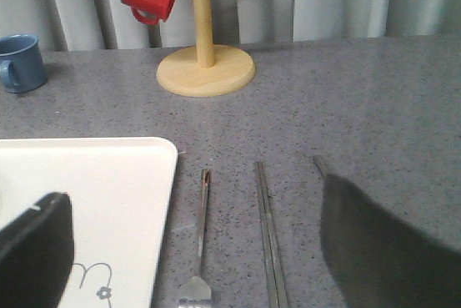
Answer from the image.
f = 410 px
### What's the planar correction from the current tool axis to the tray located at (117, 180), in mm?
left: 84, down: 154

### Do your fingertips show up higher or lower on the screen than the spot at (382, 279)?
higher

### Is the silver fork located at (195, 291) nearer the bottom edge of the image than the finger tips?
yes

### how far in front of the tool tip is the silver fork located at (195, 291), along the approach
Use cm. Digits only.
15.3

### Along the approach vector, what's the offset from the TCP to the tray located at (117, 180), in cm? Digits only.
27.9

